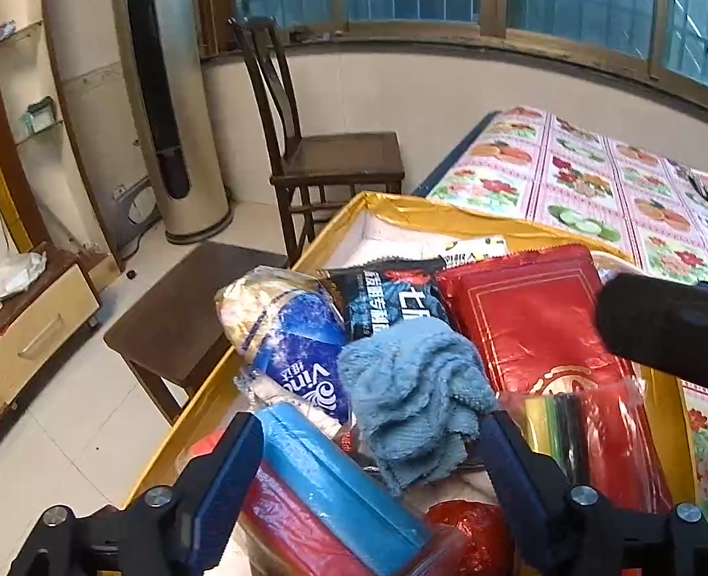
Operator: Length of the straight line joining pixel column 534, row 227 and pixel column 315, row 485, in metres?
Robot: 0.245 m.
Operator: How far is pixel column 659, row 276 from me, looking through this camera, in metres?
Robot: 0.294 m.
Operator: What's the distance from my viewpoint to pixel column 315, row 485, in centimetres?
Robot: 11.7 cm.
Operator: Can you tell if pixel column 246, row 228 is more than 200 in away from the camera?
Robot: No.
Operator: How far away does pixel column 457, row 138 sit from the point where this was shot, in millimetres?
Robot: 1414 mm.
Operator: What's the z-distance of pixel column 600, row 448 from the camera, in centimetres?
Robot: 10.0 cm.
